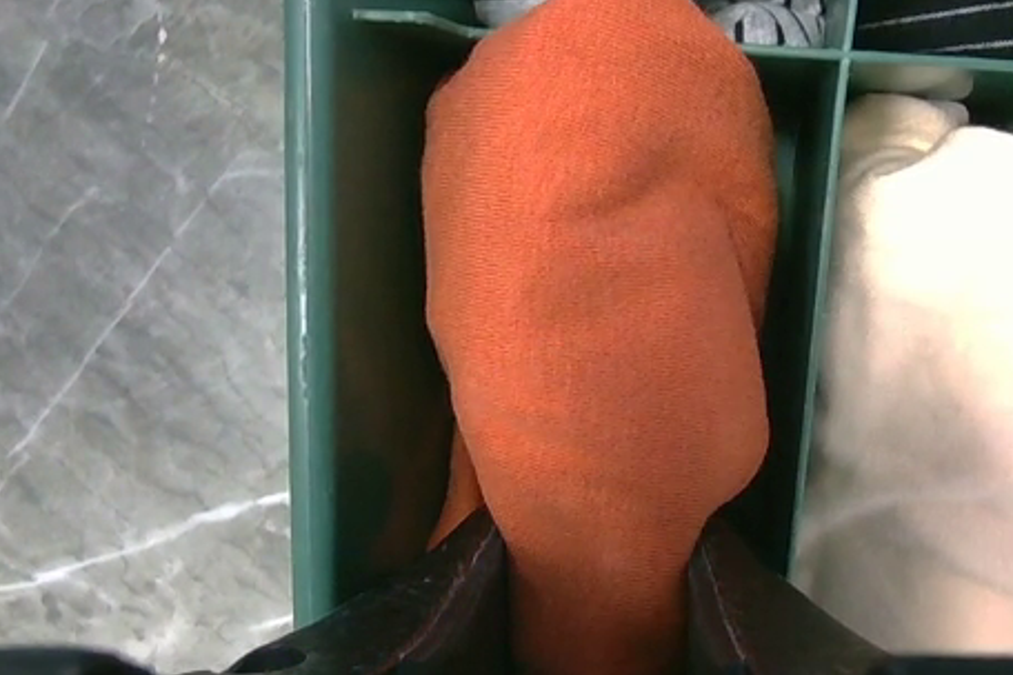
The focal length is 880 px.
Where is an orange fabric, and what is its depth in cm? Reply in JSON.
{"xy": [600, 152], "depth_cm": 9.9}
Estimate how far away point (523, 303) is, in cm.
10.3
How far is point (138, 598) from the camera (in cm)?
21.7
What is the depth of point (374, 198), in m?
0.111
